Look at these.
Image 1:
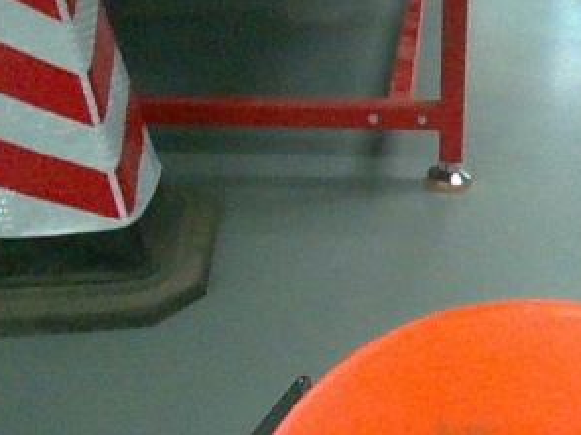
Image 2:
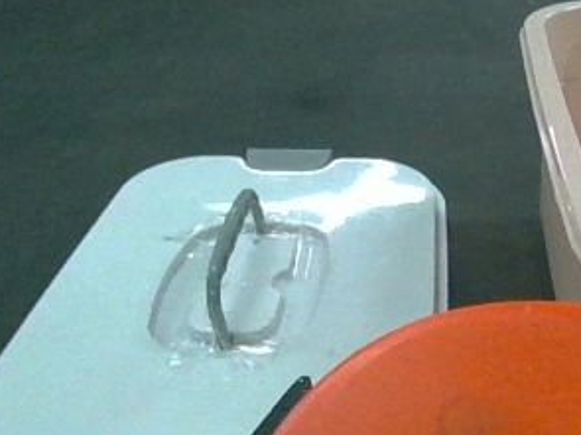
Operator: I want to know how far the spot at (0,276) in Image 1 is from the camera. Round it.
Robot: around 114 cm
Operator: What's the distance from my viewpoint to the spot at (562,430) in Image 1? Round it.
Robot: around 7 cm
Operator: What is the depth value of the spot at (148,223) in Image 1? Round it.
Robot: around 124 cm
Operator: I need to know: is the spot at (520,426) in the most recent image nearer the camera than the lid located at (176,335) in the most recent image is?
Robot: yep
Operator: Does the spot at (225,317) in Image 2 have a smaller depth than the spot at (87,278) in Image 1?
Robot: yep
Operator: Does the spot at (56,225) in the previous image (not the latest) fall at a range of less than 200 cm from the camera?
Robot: yep
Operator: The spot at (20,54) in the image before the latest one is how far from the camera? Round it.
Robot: around 102 cm
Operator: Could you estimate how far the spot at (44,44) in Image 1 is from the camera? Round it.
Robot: around 102 cm
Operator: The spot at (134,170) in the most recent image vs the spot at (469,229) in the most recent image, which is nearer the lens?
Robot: the spot at (469,229) in the most recent image
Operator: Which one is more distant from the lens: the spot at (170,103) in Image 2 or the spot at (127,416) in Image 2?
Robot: the spot at (170,103) in Image 2
